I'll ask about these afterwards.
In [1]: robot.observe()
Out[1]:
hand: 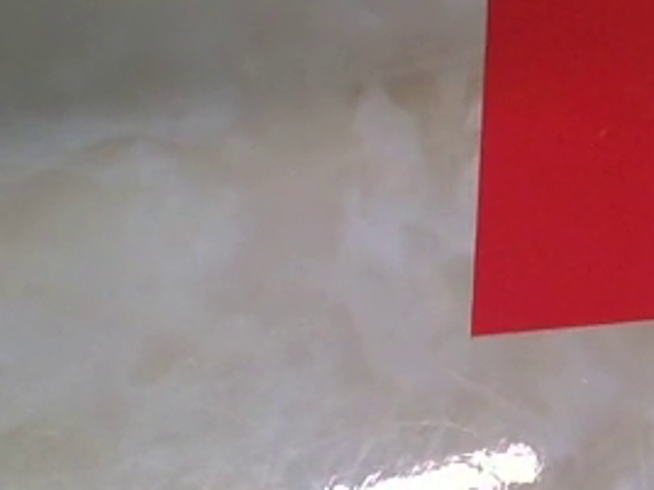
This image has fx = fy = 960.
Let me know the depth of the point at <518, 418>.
about 189 mm
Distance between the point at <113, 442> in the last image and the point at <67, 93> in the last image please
about 55 mm
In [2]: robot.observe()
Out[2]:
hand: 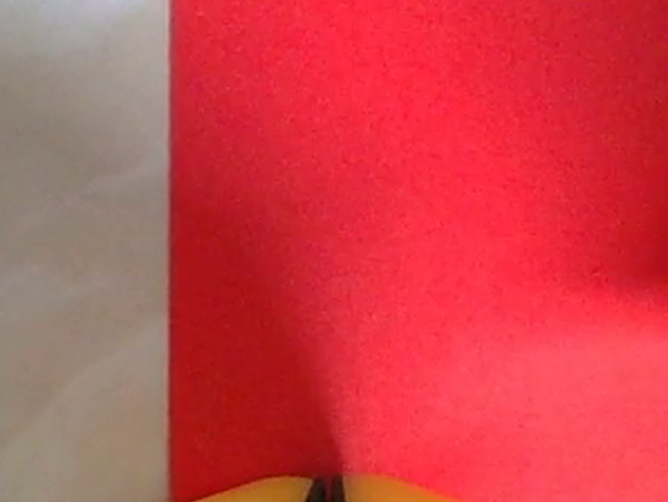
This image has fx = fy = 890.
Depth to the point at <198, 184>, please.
about 75 mm
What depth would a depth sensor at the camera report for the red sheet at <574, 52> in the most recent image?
about 85 mm
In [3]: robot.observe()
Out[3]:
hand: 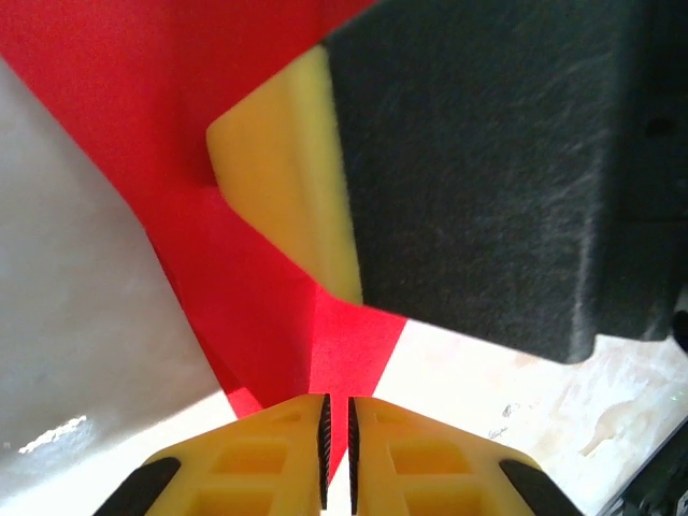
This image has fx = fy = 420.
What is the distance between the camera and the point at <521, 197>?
about 48 mm
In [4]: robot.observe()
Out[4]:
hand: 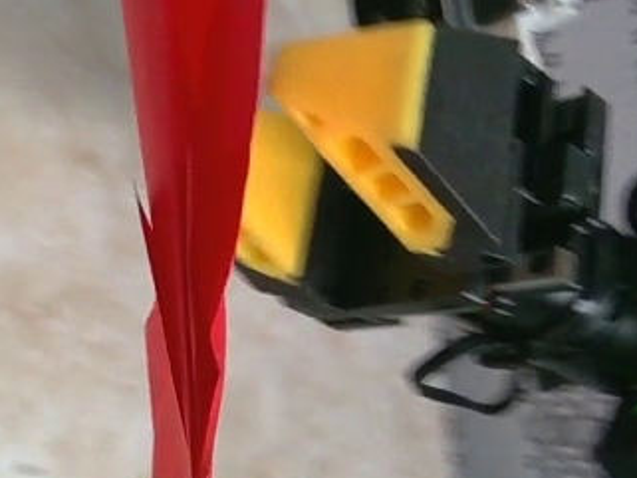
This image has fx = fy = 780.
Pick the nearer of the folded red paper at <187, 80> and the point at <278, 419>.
the folded red paper at <187, 80>
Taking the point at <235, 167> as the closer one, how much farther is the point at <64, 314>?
about 263 mm
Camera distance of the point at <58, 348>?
about 350 mm
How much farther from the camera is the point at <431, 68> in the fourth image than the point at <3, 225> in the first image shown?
47 mm
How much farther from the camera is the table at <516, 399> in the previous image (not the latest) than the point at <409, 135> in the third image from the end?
90 mm
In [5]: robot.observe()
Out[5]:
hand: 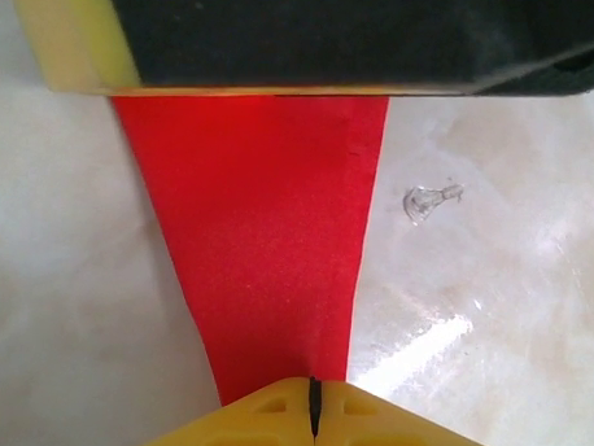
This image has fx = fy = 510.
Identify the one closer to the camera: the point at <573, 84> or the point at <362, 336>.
the point at <573, 84>
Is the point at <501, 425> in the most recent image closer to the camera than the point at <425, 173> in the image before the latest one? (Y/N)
Y
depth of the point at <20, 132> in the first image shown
about 146 mm
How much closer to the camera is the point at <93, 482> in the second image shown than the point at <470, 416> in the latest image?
28 mm
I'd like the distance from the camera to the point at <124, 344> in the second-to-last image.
about 386 mm
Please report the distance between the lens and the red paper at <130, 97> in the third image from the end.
about 75 mm
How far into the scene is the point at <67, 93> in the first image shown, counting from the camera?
about 148 mm
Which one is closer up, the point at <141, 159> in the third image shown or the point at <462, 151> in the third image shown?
the point at <462, 151> in the third image shown
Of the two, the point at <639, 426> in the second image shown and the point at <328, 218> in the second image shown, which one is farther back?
the point at <639, 426> in the second image shown
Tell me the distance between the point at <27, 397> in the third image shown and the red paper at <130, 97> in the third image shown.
about 60 mm
